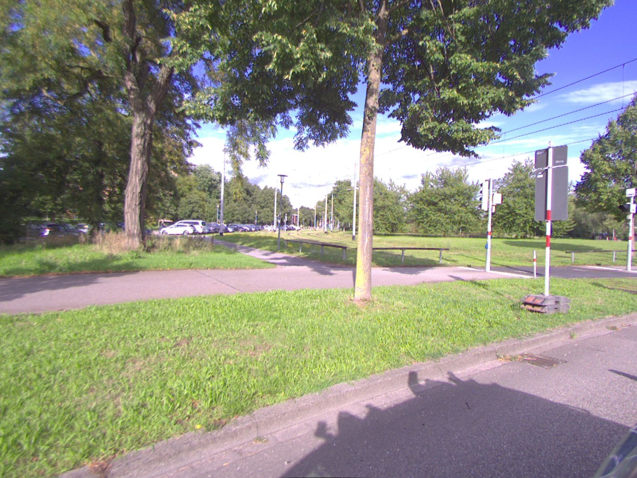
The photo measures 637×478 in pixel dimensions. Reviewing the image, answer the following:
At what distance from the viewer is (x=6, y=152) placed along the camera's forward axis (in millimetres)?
17840

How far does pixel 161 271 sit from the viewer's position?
10673 mm

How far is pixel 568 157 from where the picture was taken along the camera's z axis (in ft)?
21.8

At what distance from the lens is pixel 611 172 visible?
22.5 m

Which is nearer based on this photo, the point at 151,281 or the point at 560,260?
the point at 151,281

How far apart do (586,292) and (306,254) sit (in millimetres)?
11231

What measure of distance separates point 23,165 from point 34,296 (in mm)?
16929

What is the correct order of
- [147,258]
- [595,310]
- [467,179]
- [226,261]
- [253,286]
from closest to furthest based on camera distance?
[595,310] → [253,286] → [147,258] → [226,261] → [467,179]

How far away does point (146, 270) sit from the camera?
35.1 ft

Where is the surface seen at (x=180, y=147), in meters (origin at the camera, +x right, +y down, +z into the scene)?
(-6.99, -4.48, 20.09)

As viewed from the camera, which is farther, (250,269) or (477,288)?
(250,269)

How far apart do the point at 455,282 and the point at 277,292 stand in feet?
17.8

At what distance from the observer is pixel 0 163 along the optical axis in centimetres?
1911

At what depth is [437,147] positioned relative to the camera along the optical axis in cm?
848

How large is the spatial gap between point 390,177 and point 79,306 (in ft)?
180

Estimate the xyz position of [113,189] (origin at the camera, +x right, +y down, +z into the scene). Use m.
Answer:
(-10.90, -2.56, 21.20)

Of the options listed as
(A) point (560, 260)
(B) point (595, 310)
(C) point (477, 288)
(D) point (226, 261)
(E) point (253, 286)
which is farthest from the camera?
(A) point (560, 260)

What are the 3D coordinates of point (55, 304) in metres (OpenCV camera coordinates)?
(-4.39, 1.05, 6.69)

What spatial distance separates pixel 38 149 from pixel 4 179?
207cm

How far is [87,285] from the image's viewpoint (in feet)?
27.6

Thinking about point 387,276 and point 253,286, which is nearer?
point 253,286

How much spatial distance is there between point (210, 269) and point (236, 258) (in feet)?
6.88

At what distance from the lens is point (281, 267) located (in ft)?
42.3
